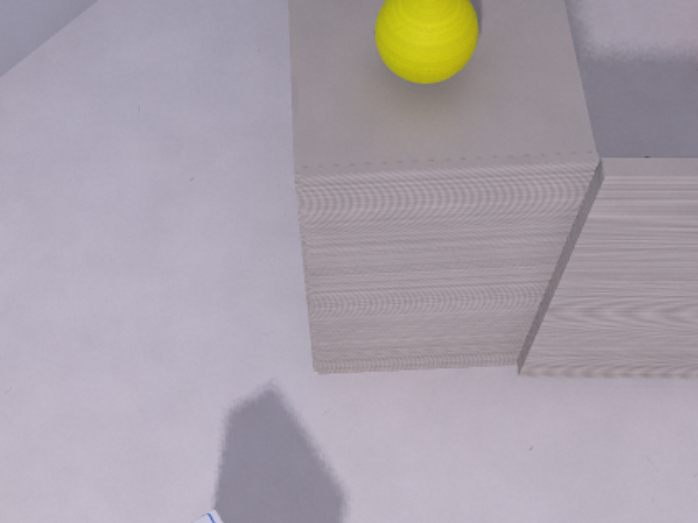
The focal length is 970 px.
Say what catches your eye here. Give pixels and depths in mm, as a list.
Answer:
- ball (427, 32): 512 mm

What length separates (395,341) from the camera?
2.476ft

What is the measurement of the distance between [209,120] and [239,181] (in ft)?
0.252

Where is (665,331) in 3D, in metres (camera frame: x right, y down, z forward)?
(0.230, 0.051, 0.719)

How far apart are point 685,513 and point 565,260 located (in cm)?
26.3

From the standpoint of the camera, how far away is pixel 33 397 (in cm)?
80.2

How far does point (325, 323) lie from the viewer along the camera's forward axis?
2.350 feet

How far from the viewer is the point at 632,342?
0.739 meters

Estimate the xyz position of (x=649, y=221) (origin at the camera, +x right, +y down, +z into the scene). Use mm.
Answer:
(175, -24, 573)

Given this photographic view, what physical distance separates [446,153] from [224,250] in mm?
369

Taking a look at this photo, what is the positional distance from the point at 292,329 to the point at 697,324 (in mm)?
322

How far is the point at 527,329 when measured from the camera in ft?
2.452

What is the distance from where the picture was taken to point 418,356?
786mm

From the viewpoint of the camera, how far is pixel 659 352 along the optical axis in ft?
2.482

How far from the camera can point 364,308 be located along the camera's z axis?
696 millimetres
